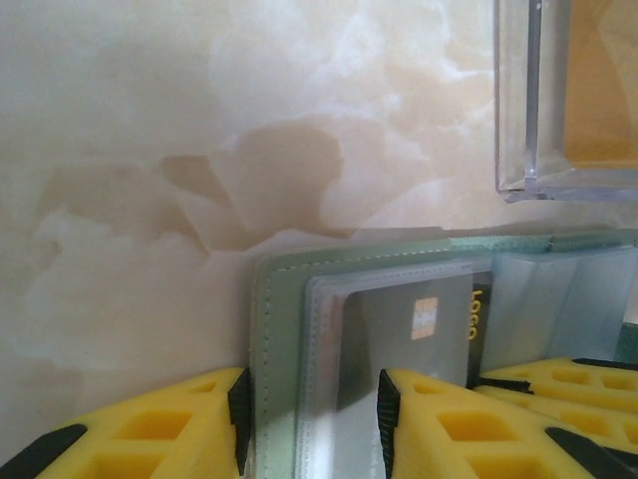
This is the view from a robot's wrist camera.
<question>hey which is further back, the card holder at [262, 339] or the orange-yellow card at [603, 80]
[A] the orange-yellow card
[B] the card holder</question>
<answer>A</answer>
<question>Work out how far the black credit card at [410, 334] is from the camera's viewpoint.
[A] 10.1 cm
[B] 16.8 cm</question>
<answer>A</answer>
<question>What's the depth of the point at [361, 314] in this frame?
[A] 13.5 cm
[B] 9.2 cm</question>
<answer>B</answer>
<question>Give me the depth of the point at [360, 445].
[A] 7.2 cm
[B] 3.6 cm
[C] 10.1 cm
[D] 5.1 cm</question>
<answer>C</answer>
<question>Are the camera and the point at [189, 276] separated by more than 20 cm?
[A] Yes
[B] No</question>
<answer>B</answer>
